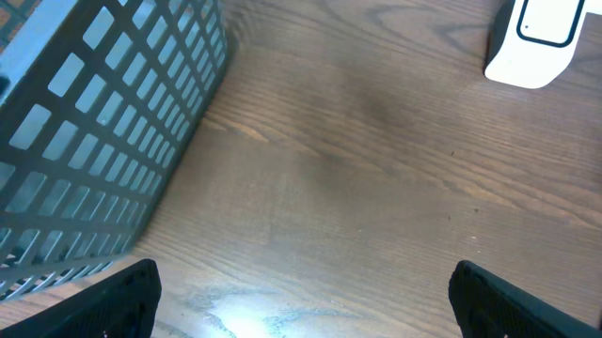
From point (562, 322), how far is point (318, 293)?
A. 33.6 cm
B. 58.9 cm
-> A
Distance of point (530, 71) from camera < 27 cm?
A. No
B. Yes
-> A
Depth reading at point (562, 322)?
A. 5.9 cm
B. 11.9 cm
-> A
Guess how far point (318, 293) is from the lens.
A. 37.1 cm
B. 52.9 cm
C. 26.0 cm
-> A
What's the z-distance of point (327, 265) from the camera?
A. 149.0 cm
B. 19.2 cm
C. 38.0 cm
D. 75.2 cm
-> C
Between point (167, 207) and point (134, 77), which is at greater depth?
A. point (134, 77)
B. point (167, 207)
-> B
